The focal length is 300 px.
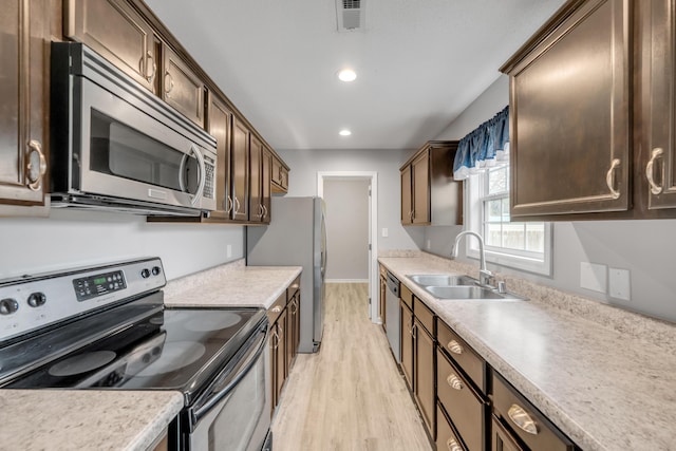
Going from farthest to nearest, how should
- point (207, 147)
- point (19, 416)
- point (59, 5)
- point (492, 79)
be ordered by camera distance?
point (492, 79) > point (207, 147) > point (59, 5) > point (19, 416)

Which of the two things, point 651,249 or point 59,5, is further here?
point 651,249

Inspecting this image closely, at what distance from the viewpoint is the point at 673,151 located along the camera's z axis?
28.6 inches

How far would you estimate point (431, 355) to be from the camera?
5.73ft

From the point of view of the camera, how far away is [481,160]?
228 centimetres

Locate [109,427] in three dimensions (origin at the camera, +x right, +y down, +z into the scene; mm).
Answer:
(-462, 407, 609)

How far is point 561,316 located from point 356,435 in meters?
1.40

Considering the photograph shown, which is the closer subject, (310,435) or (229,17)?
(229,17)

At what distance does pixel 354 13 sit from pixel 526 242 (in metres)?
1.79

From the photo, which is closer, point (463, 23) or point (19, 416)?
point (19, 416)

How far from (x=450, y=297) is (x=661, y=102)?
1.68 metres

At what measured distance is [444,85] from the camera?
2.36 metres

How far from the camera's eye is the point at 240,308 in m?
1.58

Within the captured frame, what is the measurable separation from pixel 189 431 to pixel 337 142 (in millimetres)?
3571

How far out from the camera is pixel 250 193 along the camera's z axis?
2.42 meters

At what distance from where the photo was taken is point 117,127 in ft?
3.03

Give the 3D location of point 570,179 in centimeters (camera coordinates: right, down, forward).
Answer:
(82, -16, 107)

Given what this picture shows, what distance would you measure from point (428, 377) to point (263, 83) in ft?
7.80

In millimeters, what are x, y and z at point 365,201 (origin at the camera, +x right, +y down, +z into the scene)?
(645, -560, 6953)

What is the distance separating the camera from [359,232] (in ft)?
22.9

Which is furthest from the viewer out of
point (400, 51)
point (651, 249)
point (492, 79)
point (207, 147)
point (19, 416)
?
point (492, 79)

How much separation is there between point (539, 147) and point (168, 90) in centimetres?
158

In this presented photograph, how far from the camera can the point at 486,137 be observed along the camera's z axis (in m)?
2.21
